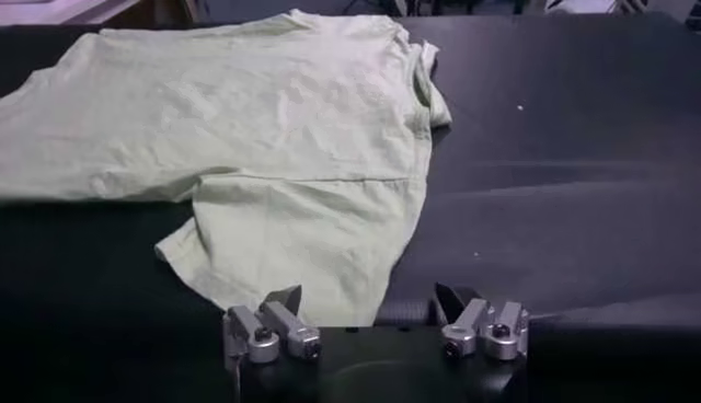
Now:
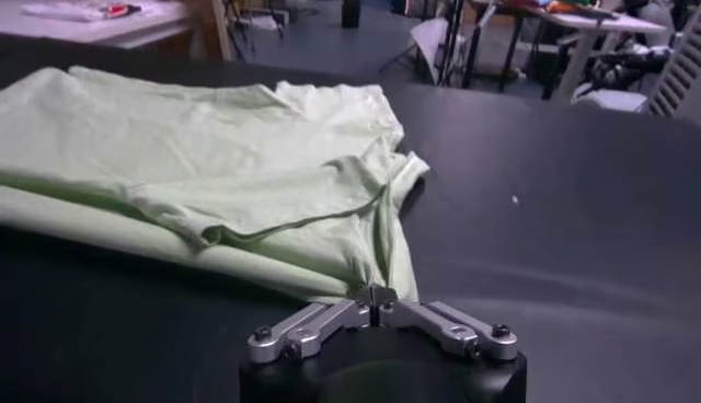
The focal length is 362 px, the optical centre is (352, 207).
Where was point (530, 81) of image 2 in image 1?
[499, 1]
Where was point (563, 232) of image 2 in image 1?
[569, 125]
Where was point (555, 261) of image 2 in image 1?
[567, 148]
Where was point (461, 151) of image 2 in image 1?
[464, 70]
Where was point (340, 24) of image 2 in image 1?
out of view
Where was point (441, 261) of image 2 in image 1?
[473, 163]
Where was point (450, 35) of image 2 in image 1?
out of view
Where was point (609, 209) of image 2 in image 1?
[605, 99]
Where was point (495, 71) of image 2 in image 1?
out of view
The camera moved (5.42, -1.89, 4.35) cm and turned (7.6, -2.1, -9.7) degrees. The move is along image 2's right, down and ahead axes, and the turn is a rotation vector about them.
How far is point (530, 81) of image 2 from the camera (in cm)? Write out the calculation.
Same point in image 1: (499, 1)
Lens distortion: small
With the camera's turn undone = (499, 1) rotated by (-7.6, 2.1, 9.7) degrees = (533, 84)
Disparity in x = 533 - 530 = 3 px, too small to triangulate
Depth ≈ 331.4 cm
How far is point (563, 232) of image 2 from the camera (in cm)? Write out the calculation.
Same point in image 1: (569, 125)
Lens distortion: small
With the camera's turn undone = (569, 125) rotated by (-7.6, 2.1, 9.7) degrees = (591, 212)
Disparity in x = 591 - 563 = 28 px
Pixels from centre = 591 - 352 = 239 px
Depth = (focal length * move right - pixels from centre * move ahead) / disparity = (362 * 5.42 - 239 * 4.35) / 28 = (1962.04 - 1039.65) / 28 = 922.39 / 28 = 32.9 cm
